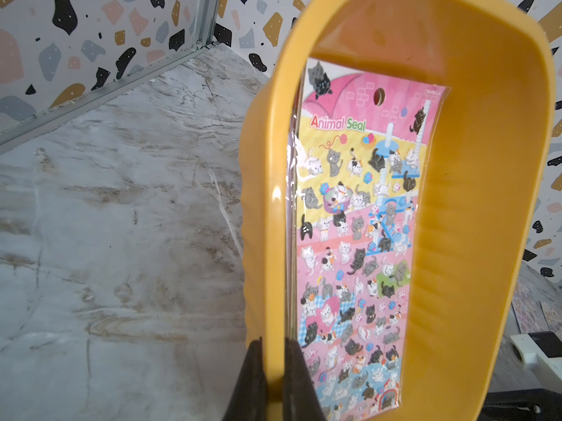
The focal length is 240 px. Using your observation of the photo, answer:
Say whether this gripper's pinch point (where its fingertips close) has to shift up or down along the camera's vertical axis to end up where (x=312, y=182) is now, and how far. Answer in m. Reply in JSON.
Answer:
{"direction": "up", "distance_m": 0.067}

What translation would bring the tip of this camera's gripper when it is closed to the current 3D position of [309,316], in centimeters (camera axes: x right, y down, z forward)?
(1.7, 0.1, 3.4)

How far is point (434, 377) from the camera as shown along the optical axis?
0.549 feet

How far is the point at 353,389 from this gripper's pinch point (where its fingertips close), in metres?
0.097

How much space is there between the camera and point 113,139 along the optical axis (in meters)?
0.266

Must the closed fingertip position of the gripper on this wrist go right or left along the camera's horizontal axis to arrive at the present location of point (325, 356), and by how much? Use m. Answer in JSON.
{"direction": "right", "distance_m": 0.028}

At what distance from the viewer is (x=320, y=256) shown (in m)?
0.129

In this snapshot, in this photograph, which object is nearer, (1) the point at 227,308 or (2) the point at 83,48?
(1) the point at 227,308

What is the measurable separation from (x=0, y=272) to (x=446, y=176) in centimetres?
31.5

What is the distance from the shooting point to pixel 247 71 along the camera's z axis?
497 millimetres

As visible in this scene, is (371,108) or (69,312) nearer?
(371,108)

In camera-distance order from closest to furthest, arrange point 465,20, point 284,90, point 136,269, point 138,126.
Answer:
point 284,90 → point 465,20 → point 136,269 → point 138,126

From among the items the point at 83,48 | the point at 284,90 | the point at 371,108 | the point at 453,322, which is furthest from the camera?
the point at 83,48

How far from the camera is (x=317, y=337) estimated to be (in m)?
0.132

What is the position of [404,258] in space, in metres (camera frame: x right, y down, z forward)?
(0.084, 0.031, 0.164)

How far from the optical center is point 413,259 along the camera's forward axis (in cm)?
16.9

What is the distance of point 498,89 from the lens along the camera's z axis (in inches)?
5.19

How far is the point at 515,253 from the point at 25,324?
314 mm

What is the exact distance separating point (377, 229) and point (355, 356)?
78mm

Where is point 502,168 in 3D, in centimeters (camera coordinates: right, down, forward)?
(12.2, -2.1, 13.4)

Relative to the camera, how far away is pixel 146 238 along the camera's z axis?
226 mm

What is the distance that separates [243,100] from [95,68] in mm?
218

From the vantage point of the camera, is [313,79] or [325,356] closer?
[313,79]

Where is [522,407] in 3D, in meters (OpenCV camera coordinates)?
(0.241, 0.183, 0.234)

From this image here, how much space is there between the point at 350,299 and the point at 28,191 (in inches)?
10.88

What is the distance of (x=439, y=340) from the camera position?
0.537 ft

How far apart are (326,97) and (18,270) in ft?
0.801
